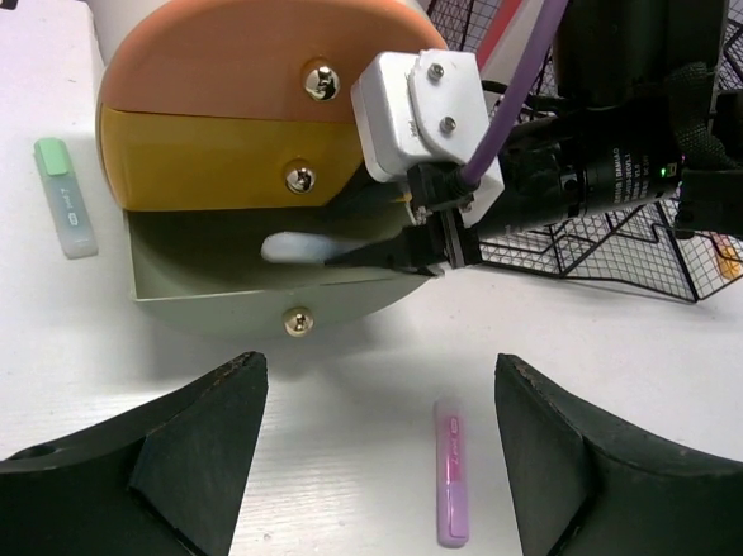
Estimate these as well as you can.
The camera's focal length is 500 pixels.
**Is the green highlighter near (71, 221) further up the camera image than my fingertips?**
yes

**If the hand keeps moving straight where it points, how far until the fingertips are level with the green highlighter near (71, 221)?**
0.227 m

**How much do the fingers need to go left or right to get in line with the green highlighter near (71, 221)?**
0.262 m left

